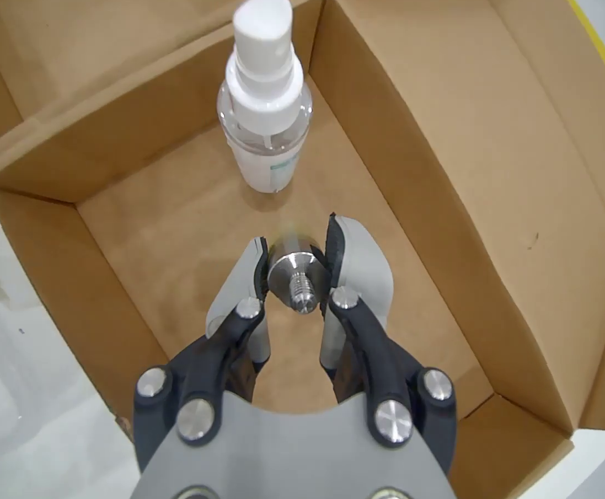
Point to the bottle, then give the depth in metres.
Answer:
(263, 123), 0.095 metres

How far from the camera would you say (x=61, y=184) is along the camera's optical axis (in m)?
0.162

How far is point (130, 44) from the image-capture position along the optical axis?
0.623ft

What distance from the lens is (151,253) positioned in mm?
195

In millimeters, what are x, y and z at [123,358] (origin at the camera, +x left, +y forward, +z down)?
(108, 157, 65)

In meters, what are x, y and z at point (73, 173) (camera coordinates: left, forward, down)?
(0.145, 0.160, -0.047)

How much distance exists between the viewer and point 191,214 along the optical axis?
197mm

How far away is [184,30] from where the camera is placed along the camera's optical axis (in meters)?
0.131

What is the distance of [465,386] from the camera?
0.221 metres

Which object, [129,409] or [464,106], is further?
[464,106]

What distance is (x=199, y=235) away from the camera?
0.650 ft

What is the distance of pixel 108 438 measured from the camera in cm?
19.8

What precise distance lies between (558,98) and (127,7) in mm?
395

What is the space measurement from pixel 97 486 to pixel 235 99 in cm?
29.4

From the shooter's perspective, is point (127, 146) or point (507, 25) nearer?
point (127, 146)

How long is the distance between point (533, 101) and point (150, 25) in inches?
13.07

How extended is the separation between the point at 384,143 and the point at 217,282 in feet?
0.511

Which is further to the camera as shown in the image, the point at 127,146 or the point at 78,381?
the point at 78,381
